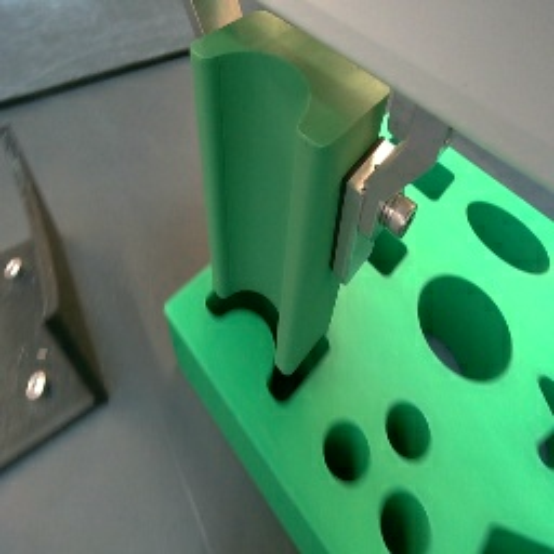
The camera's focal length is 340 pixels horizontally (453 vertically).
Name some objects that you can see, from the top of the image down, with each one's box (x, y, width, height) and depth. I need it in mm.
1. black metal bracket: [0, 128, 106, 342], 208 mm
2. green board with holes: [167, 149, 387, 405], 163 mm

